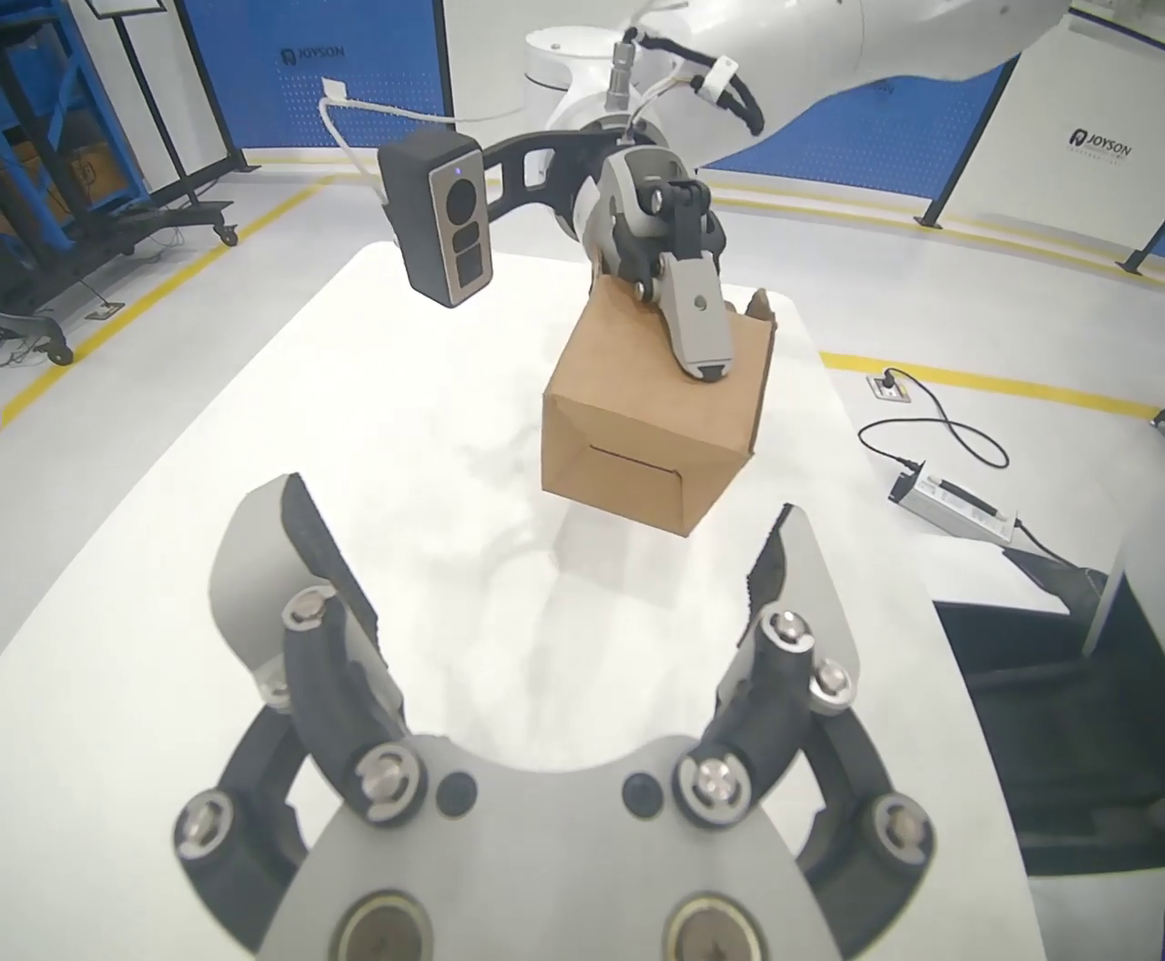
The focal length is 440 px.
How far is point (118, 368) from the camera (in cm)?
136.5
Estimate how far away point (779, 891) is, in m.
0.05
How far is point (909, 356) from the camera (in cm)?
157.6
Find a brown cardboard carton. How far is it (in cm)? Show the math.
Location: (641, 441)
Endpoints: (550, 379), (757, 420)
Size in the image = √((757 - 550)² + (420 - 379)²) = 211 px
Real size ≈ 8.0 cm
Distance = focal length × real size / size in the image = 440 × 8.0 / 211 = 16.7 cm
